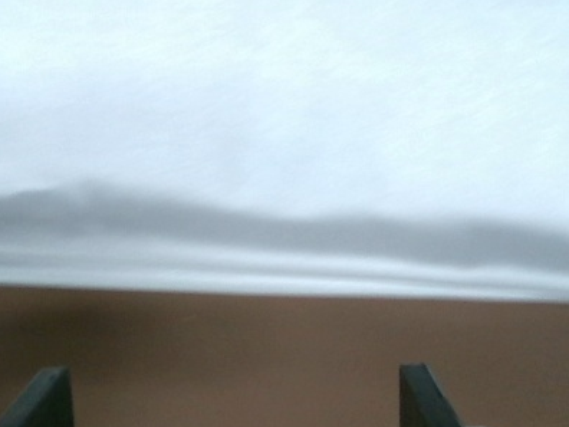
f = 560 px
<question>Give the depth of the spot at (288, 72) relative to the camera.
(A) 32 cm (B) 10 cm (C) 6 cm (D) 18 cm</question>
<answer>(A) 32 cm</answer>
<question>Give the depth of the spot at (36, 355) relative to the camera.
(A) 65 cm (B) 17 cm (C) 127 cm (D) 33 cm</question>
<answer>(D) 33 cm</answer>
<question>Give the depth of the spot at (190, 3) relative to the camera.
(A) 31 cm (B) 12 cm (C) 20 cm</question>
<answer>(A) 31 cm</answer>
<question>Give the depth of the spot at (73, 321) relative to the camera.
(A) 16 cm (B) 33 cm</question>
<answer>(B) 33 cm</answer>
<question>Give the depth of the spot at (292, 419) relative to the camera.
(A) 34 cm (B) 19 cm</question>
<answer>(A) 34 cm</answer>
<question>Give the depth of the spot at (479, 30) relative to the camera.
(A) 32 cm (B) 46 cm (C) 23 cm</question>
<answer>(A) 32 cm</answer>
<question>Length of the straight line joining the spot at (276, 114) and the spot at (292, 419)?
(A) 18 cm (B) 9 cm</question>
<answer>(A) 18 cm</answer>
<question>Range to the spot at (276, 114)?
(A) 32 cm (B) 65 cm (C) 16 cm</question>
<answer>(A) 32 cm</answer>
